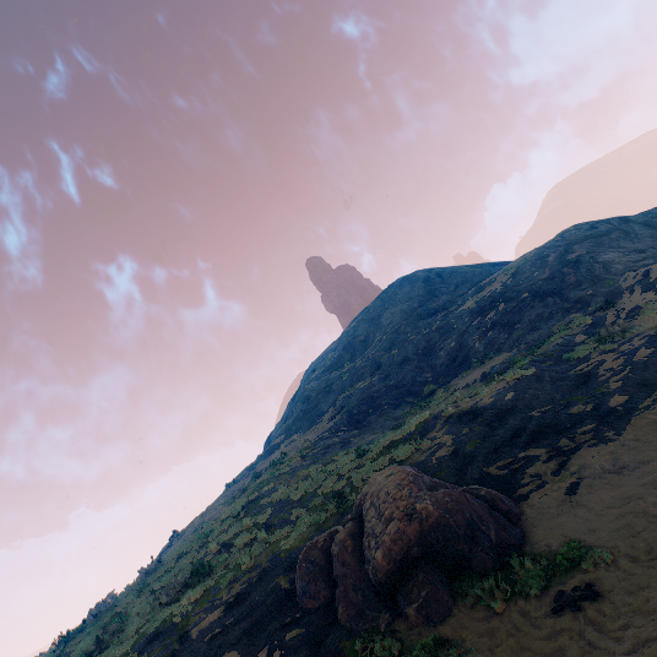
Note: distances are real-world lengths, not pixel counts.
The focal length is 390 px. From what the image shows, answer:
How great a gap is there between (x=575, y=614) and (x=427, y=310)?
3394 cm

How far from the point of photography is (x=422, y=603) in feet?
27.2

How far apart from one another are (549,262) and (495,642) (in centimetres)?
2605

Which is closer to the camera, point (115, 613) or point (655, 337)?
point (655, 337)

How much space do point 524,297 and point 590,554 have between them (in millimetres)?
21458

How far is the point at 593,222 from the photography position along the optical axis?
105ft

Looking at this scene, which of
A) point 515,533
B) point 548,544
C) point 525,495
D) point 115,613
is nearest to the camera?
point 548,544

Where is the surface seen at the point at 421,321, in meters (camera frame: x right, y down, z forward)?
(8.81, -0.64, 37.27)

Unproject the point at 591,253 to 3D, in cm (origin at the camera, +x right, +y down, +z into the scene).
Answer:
(1768, -506, 2625)

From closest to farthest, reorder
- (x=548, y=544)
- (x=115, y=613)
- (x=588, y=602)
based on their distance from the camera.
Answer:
(x=588, y=602), (x=548, y=544), (x=115, y=613)

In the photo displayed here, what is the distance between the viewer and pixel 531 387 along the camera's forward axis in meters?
15.1

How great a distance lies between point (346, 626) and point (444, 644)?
2.58 meters

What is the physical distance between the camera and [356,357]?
43307 millimetres

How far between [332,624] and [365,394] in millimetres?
21491

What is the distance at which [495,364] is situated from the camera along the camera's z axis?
21003mm

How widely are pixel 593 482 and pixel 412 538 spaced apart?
14.5 ft

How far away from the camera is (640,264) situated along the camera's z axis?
857 inches

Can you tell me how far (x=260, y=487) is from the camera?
2147 centimetres

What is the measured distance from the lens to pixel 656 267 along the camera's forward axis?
19684 millimetres

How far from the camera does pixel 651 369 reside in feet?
41.6

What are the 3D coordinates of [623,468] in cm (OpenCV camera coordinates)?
(671, 319, 909)

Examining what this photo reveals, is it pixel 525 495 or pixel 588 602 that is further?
pixel 525 495
